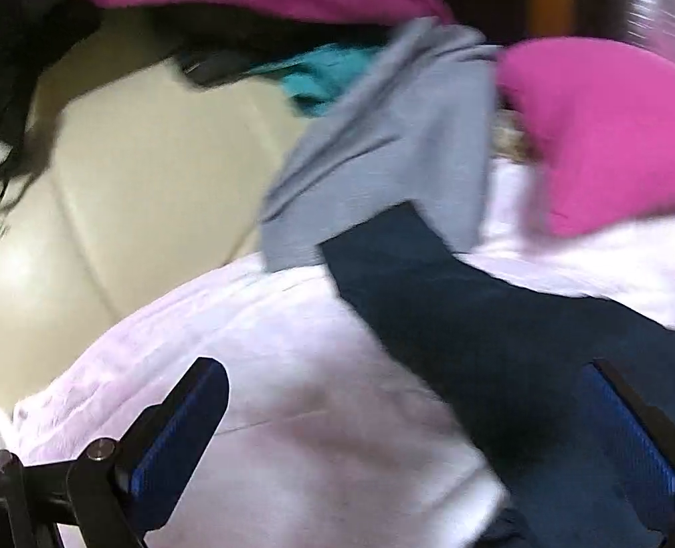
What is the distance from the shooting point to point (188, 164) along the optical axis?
1.425 ft

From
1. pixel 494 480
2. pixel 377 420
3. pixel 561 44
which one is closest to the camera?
pixel 494 480

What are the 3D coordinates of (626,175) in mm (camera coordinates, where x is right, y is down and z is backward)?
(259, -87, -297)

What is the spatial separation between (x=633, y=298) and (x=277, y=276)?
383 mm

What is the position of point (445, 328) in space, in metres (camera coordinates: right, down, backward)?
(0.083, 0.043, -0.309)

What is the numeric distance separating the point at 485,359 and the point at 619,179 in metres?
0.211

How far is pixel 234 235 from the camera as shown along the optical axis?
0.469 meters

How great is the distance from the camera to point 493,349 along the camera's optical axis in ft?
0.901

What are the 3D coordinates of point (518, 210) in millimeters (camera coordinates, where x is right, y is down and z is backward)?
(225, -79, -474)

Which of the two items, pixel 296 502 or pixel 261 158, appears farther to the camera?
pixel 261 158

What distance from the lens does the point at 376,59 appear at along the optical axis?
0.473 metres

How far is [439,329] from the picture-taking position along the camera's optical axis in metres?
0.311

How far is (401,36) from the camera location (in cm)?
46.5

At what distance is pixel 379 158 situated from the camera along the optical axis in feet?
1.526

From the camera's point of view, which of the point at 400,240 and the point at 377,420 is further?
the point at 400,240

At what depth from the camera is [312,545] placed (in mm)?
229

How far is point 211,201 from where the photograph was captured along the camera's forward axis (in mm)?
451

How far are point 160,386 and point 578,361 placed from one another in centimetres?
34.9

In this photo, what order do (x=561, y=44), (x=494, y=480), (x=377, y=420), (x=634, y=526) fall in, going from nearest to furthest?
(x=634, y=526) < (x=494, y=480) < (x=377, y=420) < (x=561, y=44)

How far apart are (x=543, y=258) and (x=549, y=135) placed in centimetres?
14.3

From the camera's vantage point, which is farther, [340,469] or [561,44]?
[561,44]

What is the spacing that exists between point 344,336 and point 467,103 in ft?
1.084

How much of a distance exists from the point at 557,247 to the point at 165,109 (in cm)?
48.7
